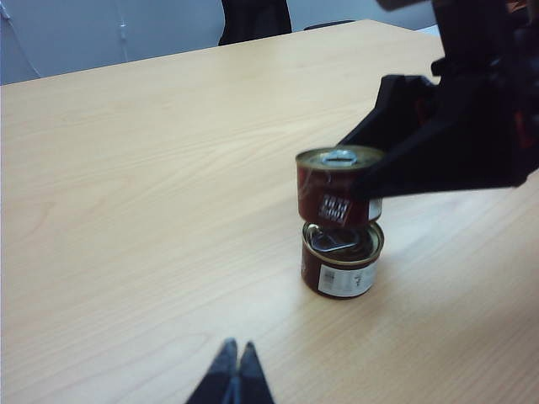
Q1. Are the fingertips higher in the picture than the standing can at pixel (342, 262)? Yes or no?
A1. no

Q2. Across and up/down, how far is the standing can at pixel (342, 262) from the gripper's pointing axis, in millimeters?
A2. right by 49; down by 70

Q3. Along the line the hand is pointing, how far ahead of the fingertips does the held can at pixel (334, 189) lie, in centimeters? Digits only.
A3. 13.1

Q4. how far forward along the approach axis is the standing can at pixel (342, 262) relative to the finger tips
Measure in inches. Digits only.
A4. 5.0

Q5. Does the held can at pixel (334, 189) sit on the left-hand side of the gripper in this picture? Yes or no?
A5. no

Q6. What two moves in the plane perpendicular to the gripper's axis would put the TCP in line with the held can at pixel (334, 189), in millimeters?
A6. right by 41; down by 20

